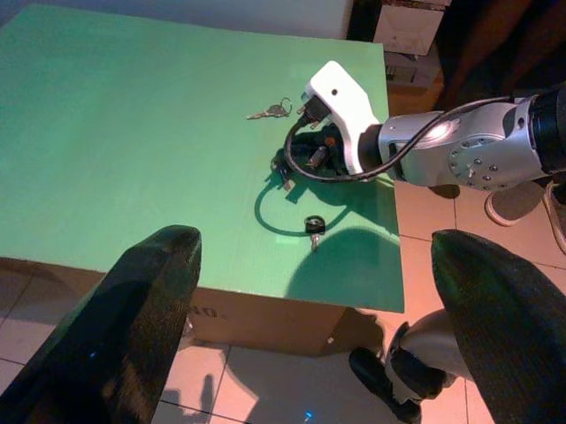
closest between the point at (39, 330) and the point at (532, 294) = the point at (532, 294)
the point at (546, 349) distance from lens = 60 mm
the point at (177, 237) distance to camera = 86 mm
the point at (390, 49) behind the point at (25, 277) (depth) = 171 mm
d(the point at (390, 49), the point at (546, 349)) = 1105 mm
